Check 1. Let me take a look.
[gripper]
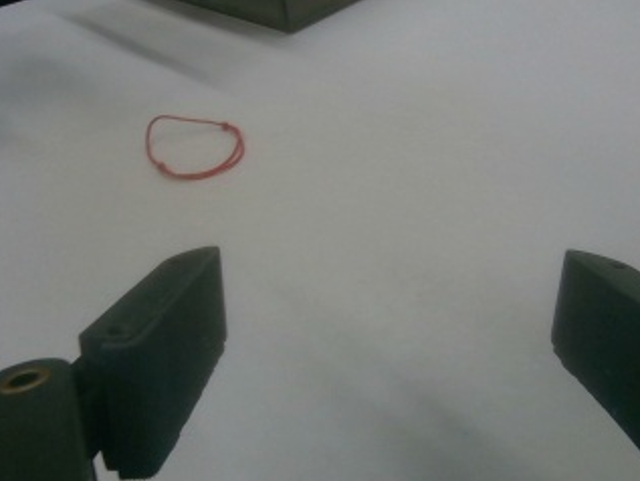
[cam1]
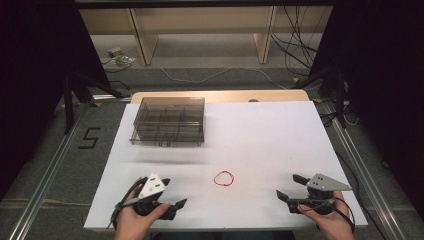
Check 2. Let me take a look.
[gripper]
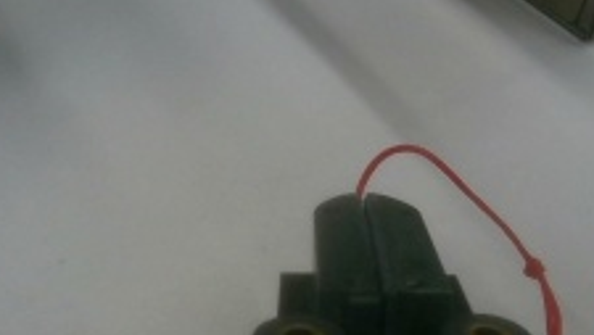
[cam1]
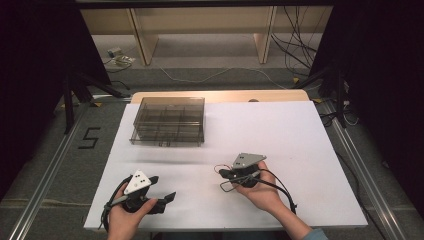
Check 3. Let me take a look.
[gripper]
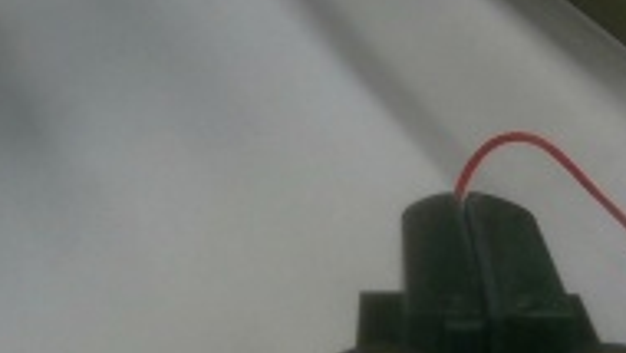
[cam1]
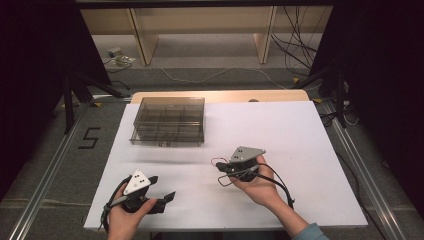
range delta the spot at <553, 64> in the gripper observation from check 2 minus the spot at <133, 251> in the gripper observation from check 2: 5 cm.
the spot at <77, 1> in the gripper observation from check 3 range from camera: 30 cm.
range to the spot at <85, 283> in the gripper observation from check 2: 17 cm.
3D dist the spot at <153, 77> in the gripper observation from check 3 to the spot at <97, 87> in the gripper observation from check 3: 2 cm.
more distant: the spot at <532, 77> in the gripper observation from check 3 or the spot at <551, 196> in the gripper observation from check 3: The spot at <532, 77> in the gripper observation from check 3.
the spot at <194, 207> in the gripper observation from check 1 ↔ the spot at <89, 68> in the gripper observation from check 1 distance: 21 cm.
